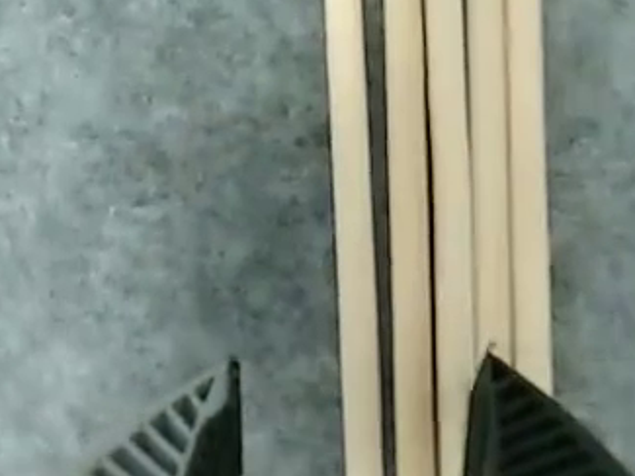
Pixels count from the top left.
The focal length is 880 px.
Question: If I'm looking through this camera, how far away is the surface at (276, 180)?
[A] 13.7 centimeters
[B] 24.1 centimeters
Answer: A

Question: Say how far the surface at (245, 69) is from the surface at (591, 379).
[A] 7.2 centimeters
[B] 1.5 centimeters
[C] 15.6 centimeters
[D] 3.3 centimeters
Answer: A

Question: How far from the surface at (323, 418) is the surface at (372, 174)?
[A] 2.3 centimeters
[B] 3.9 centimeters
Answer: B

